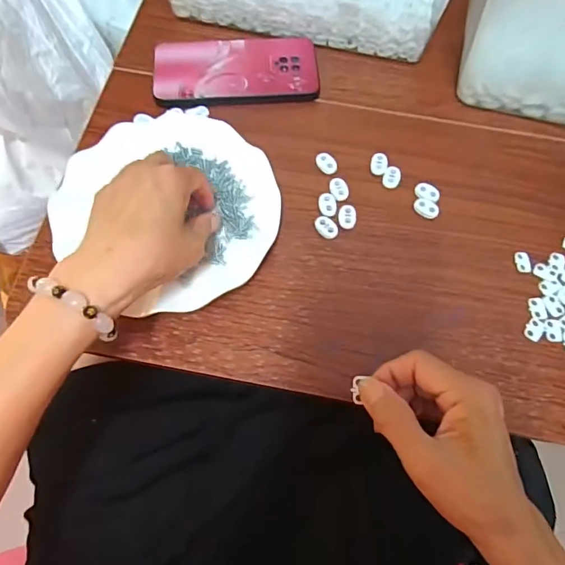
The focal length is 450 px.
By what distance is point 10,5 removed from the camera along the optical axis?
0.597m

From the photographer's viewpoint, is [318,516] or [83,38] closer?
[318,516]

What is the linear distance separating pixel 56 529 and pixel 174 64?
0.445 metres

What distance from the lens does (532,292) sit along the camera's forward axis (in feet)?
1.238

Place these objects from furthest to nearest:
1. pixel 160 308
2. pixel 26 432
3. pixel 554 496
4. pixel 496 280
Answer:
pixel 554 496 > pixel 496 280 > pixel 160 308 > pixel 26 432

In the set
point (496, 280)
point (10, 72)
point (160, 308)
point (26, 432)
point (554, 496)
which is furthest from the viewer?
point (554, 496)

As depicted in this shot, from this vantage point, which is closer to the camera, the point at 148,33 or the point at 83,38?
the point at 148,33

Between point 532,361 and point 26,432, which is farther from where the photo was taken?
point 532,361

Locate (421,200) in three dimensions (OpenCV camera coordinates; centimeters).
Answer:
(12.5, -7.4, 40.4)

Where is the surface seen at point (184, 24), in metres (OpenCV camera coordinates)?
(-0.106, -0.279, 0.483)

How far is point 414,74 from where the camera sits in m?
0.463

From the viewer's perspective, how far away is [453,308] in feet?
1.221

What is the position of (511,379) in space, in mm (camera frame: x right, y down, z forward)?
(179, 76, 350)

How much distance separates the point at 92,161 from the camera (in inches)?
15.36

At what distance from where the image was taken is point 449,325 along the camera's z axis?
36.5 cm

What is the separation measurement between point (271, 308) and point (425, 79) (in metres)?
0.292

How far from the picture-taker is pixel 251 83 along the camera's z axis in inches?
17.49

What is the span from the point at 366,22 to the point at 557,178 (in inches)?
9.38

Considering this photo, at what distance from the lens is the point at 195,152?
0.410 m

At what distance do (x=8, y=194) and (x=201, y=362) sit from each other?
1.843 ft

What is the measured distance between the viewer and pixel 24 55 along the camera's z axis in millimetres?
609

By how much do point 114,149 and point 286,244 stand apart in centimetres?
17.5

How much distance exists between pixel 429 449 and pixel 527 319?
0.170 m
